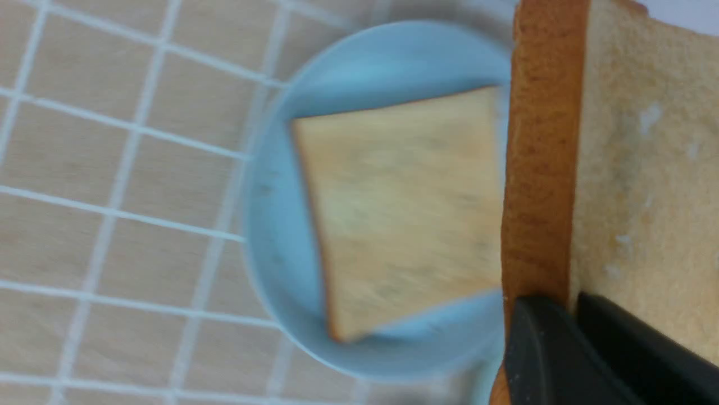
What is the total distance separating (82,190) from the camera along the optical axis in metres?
0.232

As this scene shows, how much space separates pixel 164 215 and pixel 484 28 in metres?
0.211

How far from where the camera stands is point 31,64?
0.222 meters

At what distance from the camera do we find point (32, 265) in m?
0.226

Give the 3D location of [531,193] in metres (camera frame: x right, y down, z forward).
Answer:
(0.036, -0.003, 0.109)

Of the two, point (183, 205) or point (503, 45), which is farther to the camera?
point (503, 45)

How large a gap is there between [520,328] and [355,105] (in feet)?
0.604

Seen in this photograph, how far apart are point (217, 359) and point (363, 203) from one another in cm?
10.8

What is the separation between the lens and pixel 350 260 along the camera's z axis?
25.5 cm

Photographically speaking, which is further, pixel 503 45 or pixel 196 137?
pixel 503 45

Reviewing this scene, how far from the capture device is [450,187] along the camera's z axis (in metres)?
0.270

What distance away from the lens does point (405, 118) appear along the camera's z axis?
26.5 centimetres

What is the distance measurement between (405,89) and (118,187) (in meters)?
0.154

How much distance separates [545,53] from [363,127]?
15.1 centimetres

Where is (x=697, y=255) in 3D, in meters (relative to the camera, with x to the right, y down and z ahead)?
(0.099, 0.014, 0.151)

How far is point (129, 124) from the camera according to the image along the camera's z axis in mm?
237

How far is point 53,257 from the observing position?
9.00 inches

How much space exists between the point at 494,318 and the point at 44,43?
26.7cm

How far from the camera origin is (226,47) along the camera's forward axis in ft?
0.823

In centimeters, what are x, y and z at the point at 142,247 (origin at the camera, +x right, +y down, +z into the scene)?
(-10.4, 1.8, 24.2)
